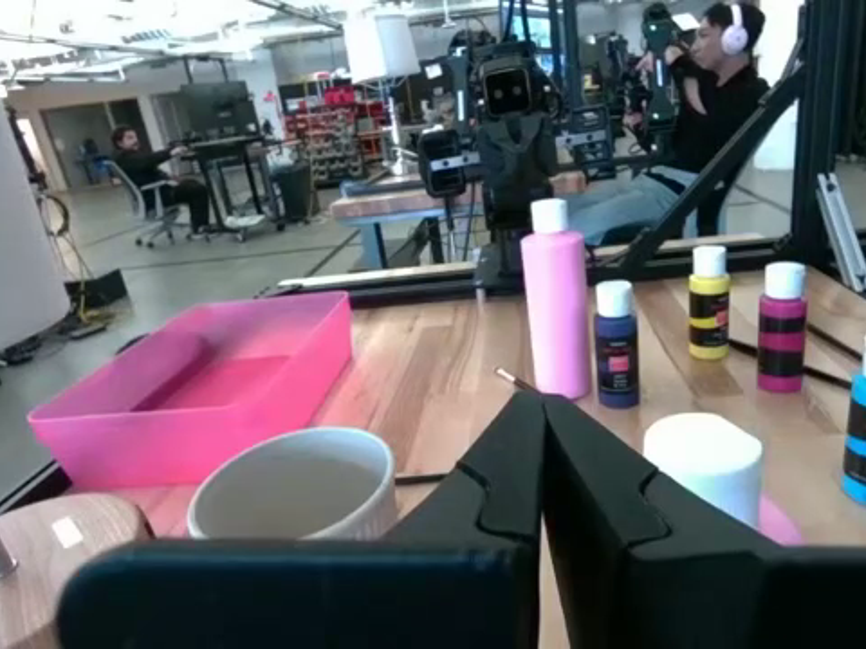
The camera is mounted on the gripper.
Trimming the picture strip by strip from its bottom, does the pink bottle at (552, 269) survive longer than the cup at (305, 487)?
yes

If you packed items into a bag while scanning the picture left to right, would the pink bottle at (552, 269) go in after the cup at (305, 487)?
yes

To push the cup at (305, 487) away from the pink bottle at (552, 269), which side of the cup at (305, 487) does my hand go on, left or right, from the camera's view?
right

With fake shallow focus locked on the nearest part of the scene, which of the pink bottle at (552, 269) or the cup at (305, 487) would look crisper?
the cup

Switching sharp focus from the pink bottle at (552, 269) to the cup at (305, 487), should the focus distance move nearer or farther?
nearer

